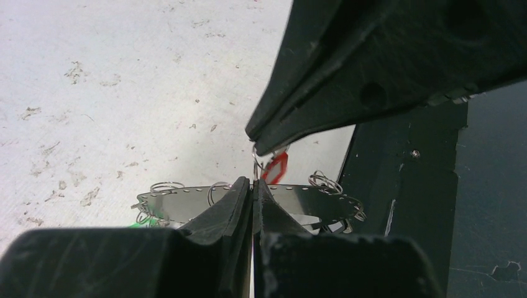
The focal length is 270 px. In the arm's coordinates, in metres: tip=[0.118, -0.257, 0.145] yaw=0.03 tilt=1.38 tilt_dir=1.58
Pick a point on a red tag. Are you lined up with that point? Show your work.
Red tag: pixel (273, 172)
Where the gripper would land if lowered vertically: (240, 233)
Gap right in the image ≈ 0.013 m
Gap up in the image ≈ 0.013 m
Image right, in the arm's axes = (cos(yaw), sin(yaw)) = (cos(0.03), sin(0.03)) = (1.000, 0.030)
Image up, in the arm's axes = (-sin(yaw), cos(yaw)) = (-0.030, 1.000)
Move = gap right · image right + gap up · image up = 0.013 · (1.000, 0.030) + 0.013 · (-0.030, 1.000) = (0.013, 0.013) m
New position = tip + move = (0.118, -0.257) + (0.013, 0.013) = (0.131, -0.244) m
Length of the move = √(0.013² + 0.013²) = 0.018 m
Lined up (within 0.02 m)? 0.018 < 0.02, so yes
